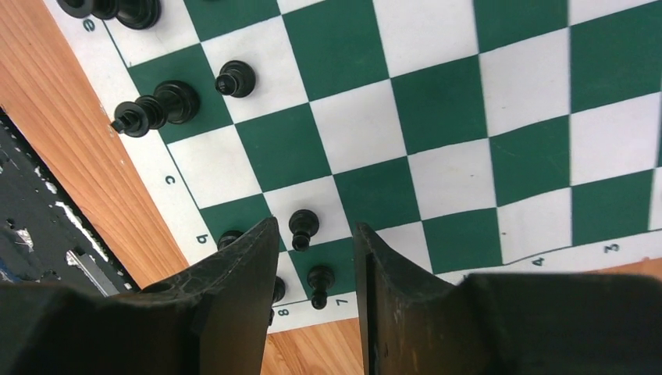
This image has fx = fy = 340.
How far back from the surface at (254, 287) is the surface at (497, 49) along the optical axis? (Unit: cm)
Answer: 3.8 centimeters
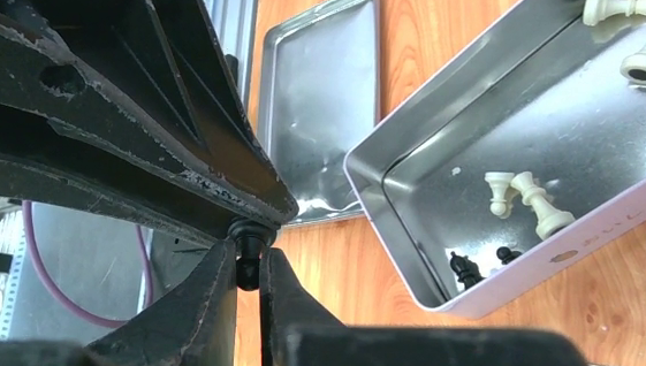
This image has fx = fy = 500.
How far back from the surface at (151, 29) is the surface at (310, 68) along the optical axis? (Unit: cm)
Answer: 30.0 centimeters
